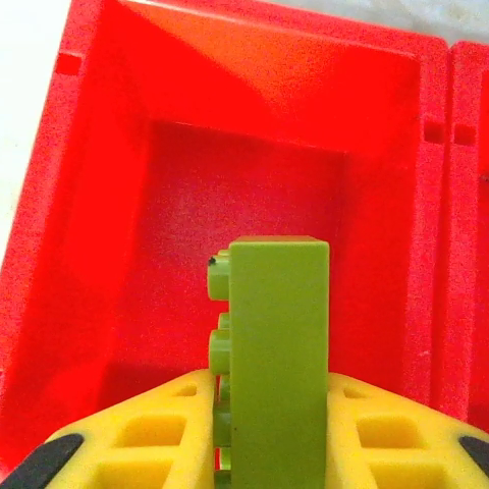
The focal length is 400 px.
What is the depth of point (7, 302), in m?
0.103
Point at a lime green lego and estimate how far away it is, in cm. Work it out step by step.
Location: (274, 279)
Edge pixels: (210, 363), (326, 363)
Size in the image = 326 - 210 = 116 px
Real size ≈ 2.3 cm
Distance = focal length · real size / size in the image = 400 · 2.3 / 116 = 7.9 cm
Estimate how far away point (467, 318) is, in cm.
11.6
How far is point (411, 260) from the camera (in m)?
0.123
